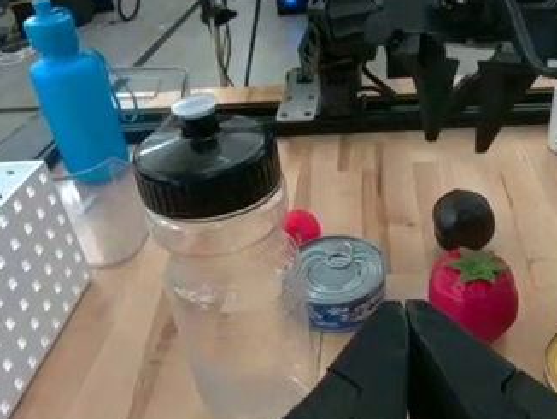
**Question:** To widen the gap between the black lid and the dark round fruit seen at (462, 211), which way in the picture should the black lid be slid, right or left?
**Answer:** left

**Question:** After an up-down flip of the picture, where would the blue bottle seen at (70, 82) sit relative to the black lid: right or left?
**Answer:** left

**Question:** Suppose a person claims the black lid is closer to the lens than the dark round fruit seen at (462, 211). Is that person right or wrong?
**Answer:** right

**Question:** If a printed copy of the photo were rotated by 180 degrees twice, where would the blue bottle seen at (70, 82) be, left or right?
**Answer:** left

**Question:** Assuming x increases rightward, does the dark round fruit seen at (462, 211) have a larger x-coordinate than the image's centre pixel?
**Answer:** yes

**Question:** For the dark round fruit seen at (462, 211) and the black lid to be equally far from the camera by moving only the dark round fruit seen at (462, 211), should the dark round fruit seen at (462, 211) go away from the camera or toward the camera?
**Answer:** toward the camera

